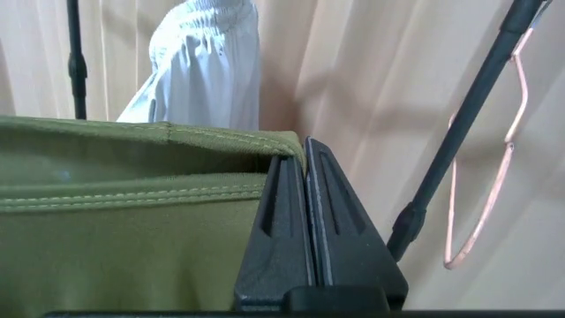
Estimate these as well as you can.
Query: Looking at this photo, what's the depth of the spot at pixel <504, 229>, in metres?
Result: 0.550 m
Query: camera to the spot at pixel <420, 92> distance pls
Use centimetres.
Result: 49.9 cm
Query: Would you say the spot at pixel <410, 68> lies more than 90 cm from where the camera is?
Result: no
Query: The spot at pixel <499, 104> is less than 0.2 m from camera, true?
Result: no
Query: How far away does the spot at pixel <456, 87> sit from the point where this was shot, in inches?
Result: 18.8 in
